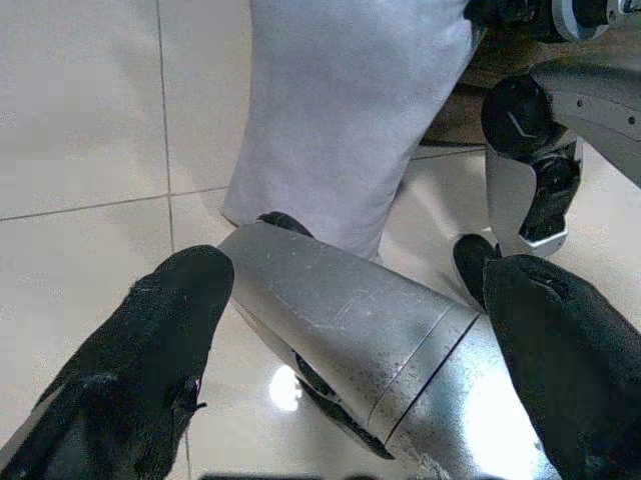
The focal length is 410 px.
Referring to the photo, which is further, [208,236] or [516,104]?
[208,236]

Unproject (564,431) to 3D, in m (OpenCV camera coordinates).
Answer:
(0.043, 0.034, 0.073)

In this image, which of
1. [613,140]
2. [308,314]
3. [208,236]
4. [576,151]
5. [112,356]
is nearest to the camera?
[112,356]

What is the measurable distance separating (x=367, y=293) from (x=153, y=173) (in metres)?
0.590

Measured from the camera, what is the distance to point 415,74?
1.343ft

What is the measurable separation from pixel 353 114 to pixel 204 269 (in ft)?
1.310

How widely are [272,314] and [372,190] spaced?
1.111 ft

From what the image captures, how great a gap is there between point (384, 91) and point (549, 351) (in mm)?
395

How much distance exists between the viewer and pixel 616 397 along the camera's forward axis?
0.062 metres

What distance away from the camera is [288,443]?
552 mm

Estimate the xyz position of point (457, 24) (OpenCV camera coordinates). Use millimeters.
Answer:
(120, -203, 371)

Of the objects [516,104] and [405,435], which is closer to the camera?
[405,435]

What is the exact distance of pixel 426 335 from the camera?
171mm

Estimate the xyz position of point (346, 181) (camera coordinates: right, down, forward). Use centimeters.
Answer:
(2.4, -7.9, 52.3)

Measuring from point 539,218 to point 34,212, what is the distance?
0.739 m

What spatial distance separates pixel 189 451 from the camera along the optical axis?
1.755 ft

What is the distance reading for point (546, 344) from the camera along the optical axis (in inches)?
3.05

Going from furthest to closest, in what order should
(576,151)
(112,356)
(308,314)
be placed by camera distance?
(576,151) > (308,314) > (112,356)

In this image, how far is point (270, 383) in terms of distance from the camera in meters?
0.573

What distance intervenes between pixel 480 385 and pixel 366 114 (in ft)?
1.169

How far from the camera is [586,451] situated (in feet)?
0.221

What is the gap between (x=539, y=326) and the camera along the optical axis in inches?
3.13

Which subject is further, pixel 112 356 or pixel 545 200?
pixel 545 200
